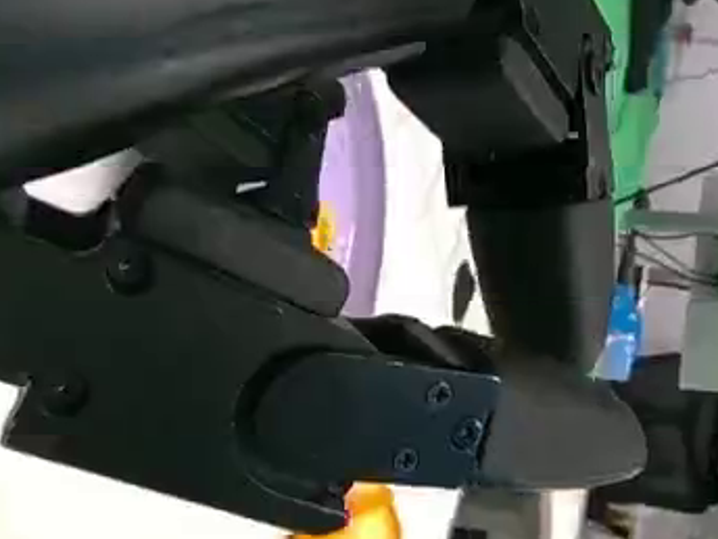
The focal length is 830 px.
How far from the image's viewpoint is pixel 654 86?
1.23 m

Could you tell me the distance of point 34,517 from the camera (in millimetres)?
271

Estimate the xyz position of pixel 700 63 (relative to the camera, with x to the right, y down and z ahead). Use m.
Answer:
(0.774, -0.471, 1.768)

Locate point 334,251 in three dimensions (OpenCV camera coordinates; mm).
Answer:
(-11, -10, 442)

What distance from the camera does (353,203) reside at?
44.8 centimetres

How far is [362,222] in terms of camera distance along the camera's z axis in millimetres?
451

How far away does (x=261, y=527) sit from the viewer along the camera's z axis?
1.372 ft

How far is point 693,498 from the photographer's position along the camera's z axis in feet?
6.43

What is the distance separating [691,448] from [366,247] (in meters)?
1.71

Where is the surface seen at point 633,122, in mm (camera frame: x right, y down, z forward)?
(351, -190, 1013)

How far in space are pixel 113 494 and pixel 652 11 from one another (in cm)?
83.5

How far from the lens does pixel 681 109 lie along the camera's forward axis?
6.089ft

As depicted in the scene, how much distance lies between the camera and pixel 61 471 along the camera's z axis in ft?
0.92

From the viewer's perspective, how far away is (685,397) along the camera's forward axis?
6.143 feet
